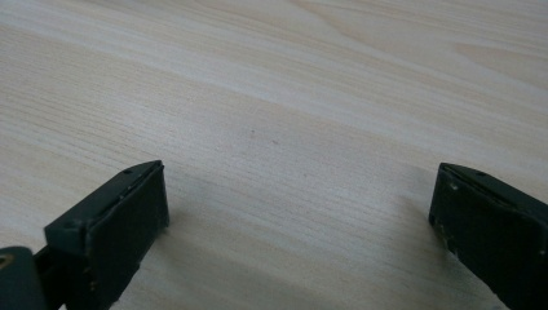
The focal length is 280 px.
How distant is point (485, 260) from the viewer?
69mm

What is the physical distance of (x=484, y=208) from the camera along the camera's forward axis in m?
0.07

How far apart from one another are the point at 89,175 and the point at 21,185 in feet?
0.08

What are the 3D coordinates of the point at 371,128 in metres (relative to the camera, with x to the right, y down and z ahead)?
(0.042, -0.011, 0.119)

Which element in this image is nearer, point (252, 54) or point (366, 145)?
point (366, 145)

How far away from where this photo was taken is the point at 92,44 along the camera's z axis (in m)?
0.14

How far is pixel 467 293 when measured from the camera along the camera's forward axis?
0.09 metres

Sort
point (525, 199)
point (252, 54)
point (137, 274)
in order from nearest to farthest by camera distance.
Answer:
point (525, 199) → point (137, 274) → point (252, 54)

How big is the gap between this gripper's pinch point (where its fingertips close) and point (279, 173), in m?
0.007

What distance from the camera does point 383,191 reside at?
107 mm

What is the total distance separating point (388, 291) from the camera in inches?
3.58

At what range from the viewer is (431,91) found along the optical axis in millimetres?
130

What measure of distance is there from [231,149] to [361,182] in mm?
52

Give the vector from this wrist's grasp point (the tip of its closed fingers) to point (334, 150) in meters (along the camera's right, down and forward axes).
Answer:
(0.016, -0.008, 0.002)

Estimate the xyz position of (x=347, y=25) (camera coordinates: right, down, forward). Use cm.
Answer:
(3.9, -6.9, 14.9)

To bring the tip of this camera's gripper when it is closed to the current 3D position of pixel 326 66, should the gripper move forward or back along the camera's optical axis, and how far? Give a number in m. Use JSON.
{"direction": "forward", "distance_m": 0.022}

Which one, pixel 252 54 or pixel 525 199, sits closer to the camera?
pixel 525 199

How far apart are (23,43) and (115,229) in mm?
137

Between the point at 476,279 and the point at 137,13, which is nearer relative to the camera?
the point at 476,279

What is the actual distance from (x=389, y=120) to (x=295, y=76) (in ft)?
0.15

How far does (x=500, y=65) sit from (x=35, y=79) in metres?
0.22

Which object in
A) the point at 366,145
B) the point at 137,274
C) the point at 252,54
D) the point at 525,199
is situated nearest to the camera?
the point at 525,199

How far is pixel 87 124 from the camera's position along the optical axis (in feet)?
0.38

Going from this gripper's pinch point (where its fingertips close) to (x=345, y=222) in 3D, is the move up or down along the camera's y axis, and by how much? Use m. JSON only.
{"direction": "down", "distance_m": 0.018}

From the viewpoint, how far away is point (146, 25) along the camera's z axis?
0.14 meters

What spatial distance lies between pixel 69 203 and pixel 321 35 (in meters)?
0.13

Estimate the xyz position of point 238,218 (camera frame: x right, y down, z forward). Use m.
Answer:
(-0.013, 0.023, 0.100)
